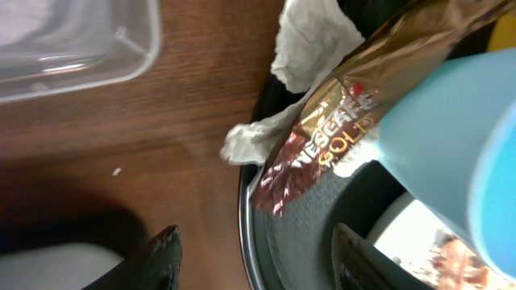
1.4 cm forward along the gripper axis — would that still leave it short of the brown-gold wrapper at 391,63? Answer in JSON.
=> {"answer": true}
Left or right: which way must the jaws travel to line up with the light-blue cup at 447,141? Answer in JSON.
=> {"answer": "right"}
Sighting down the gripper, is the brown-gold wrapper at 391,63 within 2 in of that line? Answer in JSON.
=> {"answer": false}
